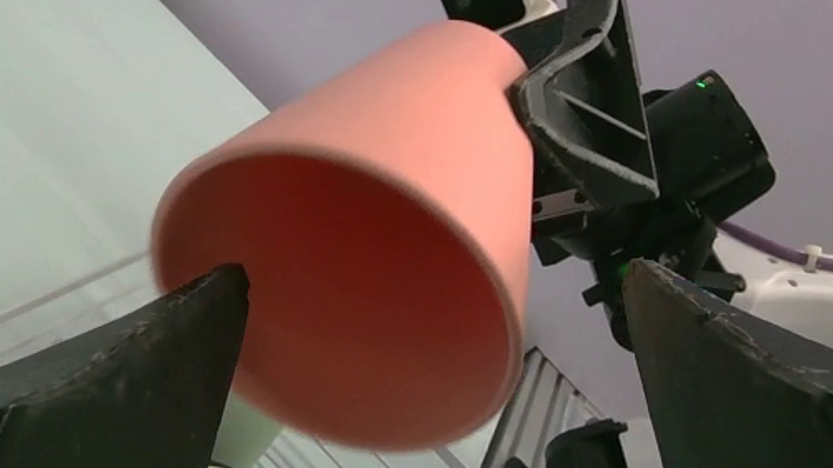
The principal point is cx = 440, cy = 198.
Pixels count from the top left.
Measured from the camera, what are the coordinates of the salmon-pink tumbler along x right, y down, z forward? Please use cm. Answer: (-1.6, 2.5, 19.1)
